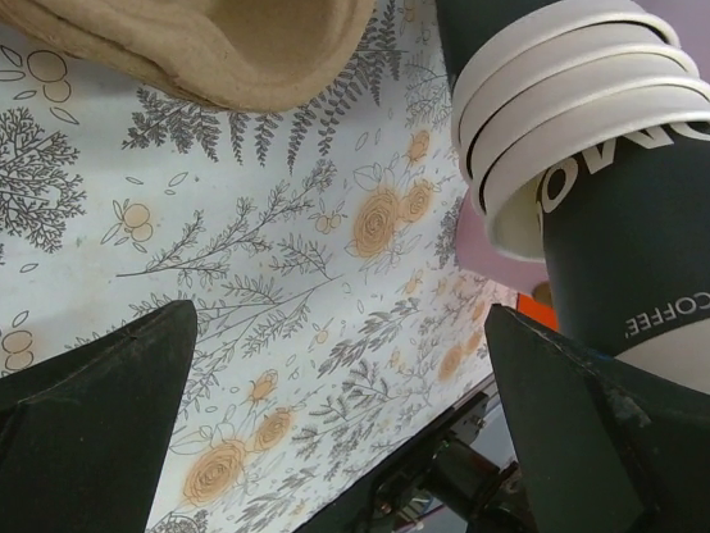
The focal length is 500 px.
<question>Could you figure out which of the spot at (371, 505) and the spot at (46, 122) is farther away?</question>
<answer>The more distant is the spot at (371, 505).</answer>
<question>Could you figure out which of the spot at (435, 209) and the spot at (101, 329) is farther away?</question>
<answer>The more distant is the spot at (435, 209).</answer>
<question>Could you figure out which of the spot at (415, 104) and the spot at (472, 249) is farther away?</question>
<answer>The more distant is the spot at (472, 249).</answer>
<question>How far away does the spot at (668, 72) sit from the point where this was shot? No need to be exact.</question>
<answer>Its depth is about 15 cm.</answer>
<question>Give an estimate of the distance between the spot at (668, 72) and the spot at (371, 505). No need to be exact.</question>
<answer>42 cm</answer>
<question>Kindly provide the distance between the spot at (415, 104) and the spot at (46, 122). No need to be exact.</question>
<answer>20 cm</answer>
